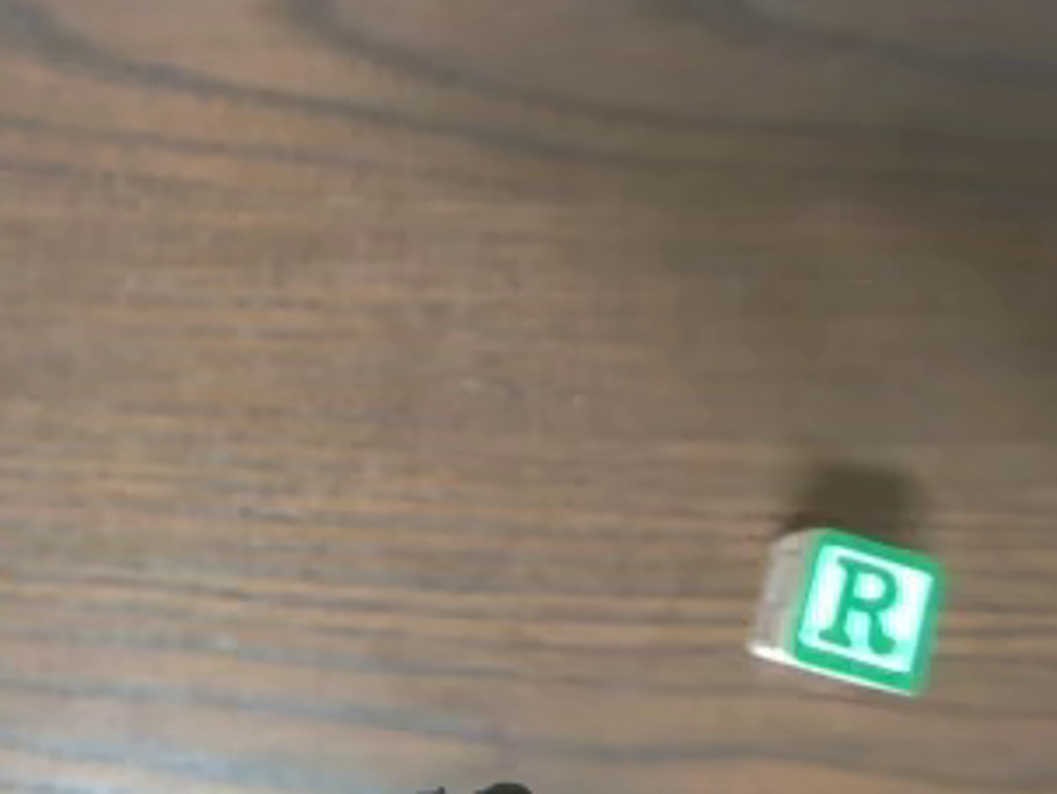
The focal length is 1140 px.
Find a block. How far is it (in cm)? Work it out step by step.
Position in the image: (855, 589)
Edge pixels: (763, 586), (933, 629)
Apparent size = sqrt((933 - 763)^2 + (629 - 586)^2) = 175 px
Physical size ≈ 3.7 cm
Depth = focal length * physical size / apparent size = 1140 * 3.7 / 175 = 24.1 cm
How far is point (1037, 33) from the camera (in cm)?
29.1
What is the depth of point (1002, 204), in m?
0.286
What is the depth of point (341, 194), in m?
0.287
